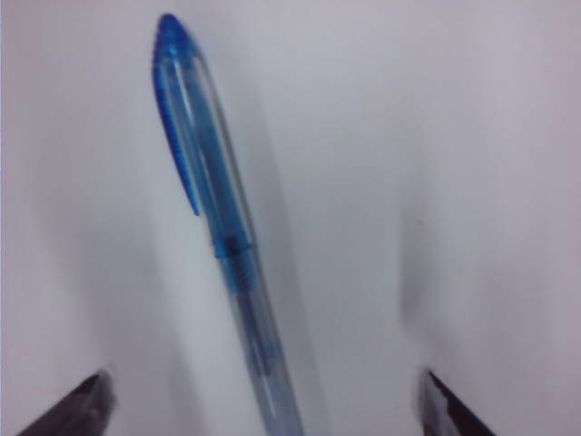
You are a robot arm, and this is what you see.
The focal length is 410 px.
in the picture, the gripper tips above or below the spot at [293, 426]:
above
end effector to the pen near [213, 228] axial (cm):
5
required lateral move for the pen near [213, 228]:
left
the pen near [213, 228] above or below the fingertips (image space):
above
